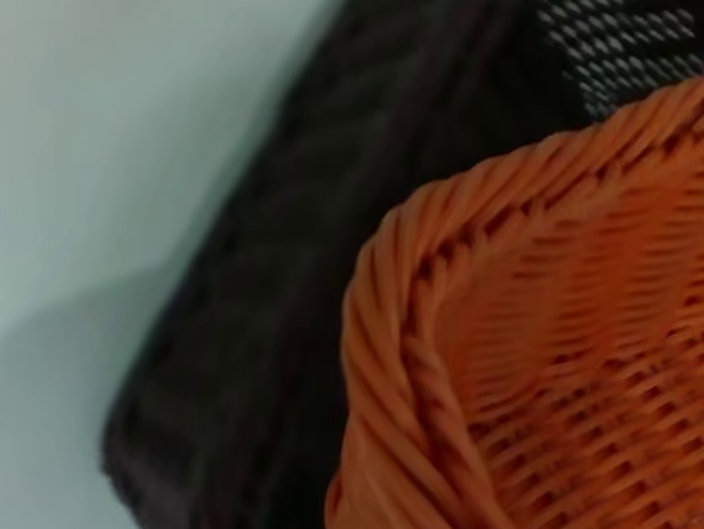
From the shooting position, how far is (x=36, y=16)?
0.969 feet

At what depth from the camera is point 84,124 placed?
0.312 m

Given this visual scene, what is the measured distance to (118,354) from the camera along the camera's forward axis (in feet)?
1.096

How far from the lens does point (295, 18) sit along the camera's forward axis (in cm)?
36.8

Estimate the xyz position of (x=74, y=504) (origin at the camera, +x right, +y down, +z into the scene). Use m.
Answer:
(-0.086, 0.075, 0.332)

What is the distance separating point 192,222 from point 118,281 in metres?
0.033

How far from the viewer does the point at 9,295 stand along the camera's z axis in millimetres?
300

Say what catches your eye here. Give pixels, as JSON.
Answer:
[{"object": "brown basket", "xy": [329, 347]}, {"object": "orange basket", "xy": [590, 470]}]

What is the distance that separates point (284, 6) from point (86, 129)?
8.8 cm

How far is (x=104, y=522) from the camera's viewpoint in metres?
0.341

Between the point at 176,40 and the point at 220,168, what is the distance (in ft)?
0.144

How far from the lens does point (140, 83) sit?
32.4 cm

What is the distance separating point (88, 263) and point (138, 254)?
1.9cm

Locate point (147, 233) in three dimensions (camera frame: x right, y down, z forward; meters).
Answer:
(-0.064, -0.010, 0.335)

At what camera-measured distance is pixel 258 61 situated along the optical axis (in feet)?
1.176
